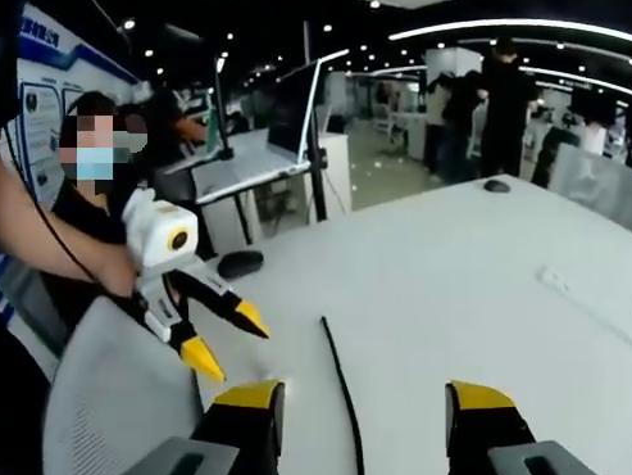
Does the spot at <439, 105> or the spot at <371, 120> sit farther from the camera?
spot at <371, 120>
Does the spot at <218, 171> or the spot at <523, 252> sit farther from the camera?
spot at <218, 171>
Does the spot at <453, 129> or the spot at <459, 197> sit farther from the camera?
spot at <453, 129>
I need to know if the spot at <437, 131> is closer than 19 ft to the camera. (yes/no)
Yes
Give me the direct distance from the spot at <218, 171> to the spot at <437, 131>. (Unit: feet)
9.8
